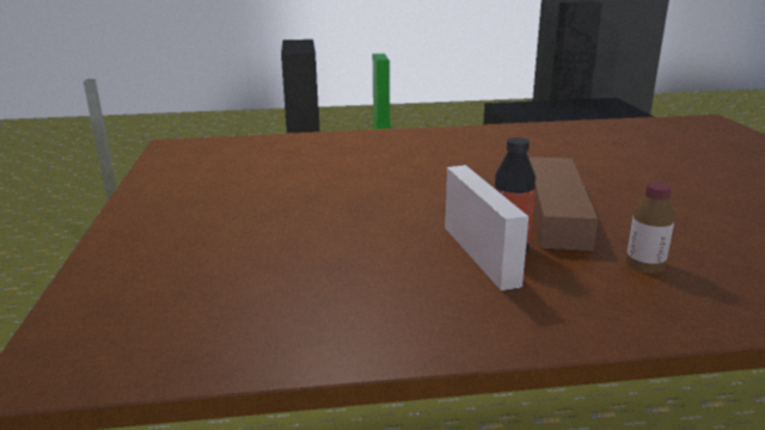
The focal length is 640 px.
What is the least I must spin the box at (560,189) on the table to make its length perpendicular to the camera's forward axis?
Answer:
82 degrees.
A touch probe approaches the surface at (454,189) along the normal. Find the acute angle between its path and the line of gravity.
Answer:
90 degrees.
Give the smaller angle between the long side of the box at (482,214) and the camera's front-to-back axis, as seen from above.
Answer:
16 degrees.
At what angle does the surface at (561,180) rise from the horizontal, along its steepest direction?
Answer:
0 degrees.
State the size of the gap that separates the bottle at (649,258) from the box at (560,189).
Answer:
1.8 inches.
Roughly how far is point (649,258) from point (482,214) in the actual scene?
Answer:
9.0 inches.
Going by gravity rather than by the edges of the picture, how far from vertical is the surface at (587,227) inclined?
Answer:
0 degrees.
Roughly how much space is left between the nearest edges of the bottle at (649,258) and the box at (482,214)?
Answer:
6.4 inches.
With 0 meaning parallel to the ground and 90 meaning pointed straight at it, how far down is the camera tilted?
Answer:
24 degrees.
